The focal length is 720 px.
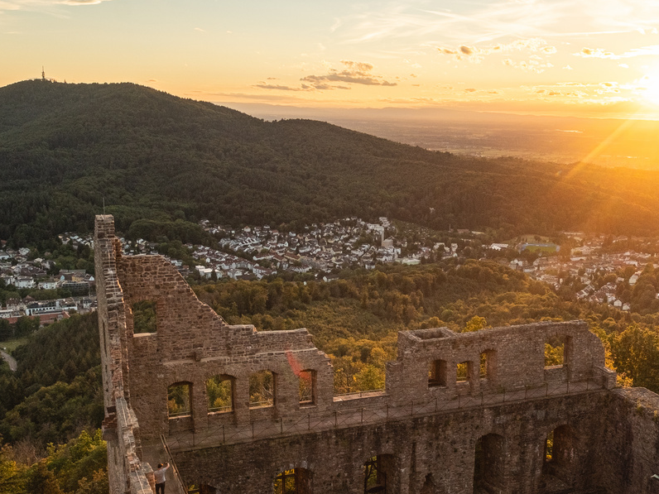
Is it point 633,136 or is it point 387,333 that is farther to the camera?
point 633,136

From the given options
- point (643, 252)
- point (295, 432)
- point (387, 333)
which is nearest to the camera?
point (295, 432)

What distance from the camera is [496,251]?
68835mm

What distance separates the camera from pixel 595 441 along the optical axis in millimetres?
21263

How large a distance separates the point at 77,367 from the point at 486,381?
4166 cm

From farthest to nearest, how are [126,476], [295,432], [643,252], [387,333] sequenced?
[643,252] → [387,333] → [295,432] → [126,476]

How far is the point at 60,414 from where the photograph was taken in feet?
168

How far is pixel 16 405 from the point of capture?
179 ft

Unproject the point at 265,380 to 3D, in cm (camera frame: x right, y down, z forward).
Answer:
(-351, 775, 4289)

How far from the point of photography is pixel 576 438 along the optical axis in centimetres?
2128

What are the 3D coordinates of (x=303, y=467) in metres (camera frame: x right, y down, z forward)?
(-0.61, 5.85, 19.44)

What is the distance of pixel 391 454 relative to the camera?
65.7 ft

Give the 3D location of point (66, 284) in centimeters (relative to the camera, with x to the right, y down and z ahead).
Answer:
(-2833, 421, 8587)

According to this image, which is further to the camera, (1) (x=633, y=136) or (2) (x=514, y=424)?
(1) (x=633, y=136)

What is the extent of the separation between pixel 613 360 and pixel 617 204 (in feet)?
152

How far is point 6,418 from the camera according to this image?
173 ft

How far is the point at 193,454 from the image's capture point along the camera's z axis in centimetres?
1871

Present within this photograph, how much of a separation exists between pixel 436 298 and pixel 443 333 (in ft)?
109

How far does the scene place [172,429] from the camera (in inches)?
746

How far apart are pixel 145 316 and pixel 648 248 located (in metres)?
43.2

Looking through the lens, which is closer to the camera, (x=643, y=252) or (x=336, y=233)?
(x=643, y=252)

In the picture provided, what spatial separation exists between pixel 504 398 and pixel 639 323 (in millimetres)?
26565

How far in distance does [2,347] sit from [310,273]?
2919cm
